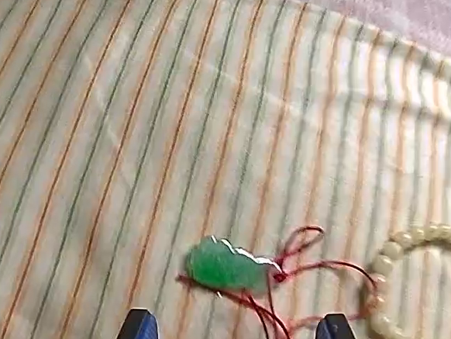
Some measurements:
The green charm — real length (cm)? Estimated 2.9 centimetres.
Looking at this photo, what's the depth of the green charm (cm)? It's roughly 16.1 centimetres from the lens.
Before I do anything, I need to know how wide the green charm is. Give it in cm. I'd estimate 1.6 centimetres.
